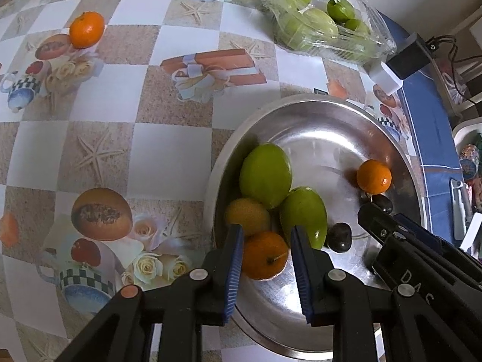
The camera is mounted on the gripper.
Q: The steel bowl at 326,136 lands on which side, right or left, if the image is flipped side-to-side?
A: left
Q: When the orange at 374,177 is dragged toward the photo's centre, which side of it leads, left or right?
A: left
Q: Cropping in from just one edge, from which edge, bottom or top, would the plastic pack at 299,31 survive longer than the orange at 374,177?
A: bottom
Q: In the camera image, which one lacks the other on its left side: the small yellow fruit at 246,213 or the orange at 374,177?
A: the small yellow fruit
